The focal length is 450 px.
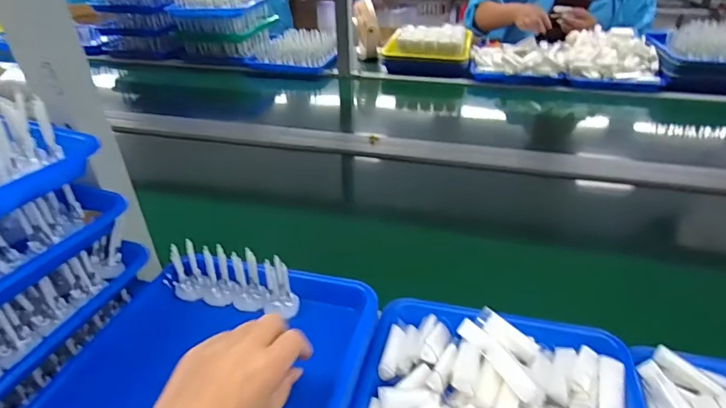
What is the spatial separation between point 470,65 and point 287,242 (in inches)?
27.63

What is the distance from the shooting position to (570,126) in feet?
5.309

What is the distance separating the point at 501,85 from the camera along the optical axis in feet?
3.865

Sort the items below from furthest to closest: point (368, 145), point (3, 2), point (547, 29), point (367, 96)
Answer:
point (367, 96), point (547, 29), point (368, 145), point (3, 2)

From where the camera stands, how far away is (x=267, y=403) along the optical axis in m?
0.318

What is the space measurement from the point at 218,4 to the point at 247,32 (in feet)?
0.335

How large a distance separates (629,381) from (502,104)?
90.7 centimetres

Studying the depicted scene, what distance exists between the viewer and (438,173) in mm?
1339

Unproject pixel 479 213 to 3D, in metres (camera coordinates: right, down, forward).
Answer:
(0.350, 0.030, 1.343)

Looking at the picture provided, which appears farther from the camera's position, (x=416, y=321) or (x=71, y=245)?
(x=416, y=321)

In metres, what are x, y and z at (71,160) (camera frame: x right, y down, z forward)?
(-0.242, -0.036, 0.381)

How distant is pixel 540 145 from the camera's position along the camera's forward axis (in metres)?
1.642

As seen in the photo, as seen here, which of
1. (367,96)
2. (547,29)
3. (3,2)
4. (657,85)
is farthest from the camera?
(367,96)

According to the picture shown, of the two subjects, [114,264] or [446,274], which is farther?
[446,274]

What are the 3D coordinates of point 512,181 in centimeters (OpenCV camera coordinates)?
(42.7, -6.2, 127.5)

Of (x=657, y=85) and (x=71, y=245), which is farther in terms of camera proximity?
(x=657, y=85)

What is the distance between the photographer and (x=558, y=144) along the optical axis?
1.656 m

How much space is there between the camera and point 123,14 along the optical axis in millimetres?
1357

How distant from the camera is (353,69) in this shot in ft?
4.133

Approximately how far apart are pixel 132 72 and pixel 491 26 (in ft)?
3.764

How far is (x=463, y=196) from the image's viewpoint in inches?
52.77

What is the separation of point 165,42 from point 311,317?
3.888 feet

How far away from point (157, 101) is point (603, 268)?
1.384 meters
